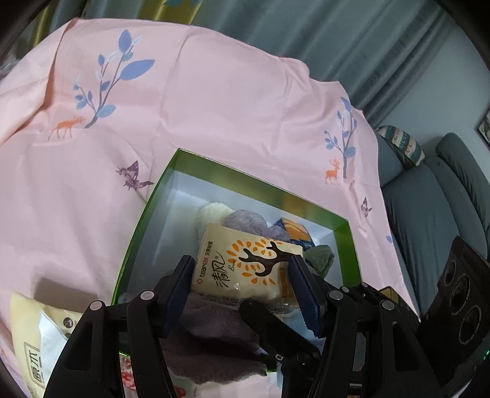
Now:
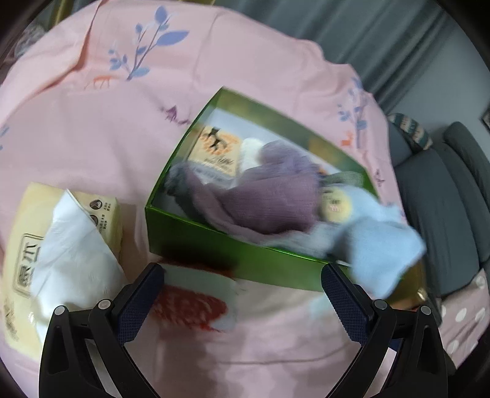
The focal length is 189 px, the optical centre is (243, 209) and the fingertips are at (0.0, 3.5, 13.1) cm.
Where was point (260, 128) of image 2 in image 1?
[226, 189]
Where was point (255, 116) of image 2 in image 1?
[220, 177]
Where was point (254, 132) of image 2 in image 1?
[220, 194]
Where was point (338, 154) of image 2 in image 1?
[316, 209]
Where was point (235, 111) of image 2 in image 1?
[197, 173]
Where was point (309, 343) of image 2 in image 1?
out of view
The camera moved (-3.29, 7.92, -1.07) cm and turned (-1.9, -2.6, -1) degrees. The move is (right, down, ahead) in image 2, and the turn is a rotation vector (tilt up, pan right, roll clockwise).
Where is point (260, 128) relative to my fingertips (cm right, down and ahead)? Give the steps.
Same point in image 1: (226, 189)
Lens distortion: too large to triangulate
Estimated depth ~ 24.3 cm
Right of the camera ~ 2.4 cm
Down from the camera ~ -11.1 cm
From the fingertips = (right, down, depth) - fingertips = (2.4, -11.1, 24.3) - (0.0, 3.5, 13.1) = (2.4, -14.6, 11.2) cm
Between the fingers? no
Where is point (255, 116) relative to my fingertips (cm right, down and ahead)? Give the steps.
Same point in image 1: (220, 177)
Lens distortion: too large to triangulate
Estimated depth ~ 22.9 cm
Right of the camera ~ 1.7 cm
Down from the camera ~ -12.4 cm
From the fingertips = (right, down, depth) - fingertips = (1.7, -12.4, 22.9) - (0.0, 3.5, 13.1) = (1.7, -15.9, 9.8) cm
Between the fingers? no
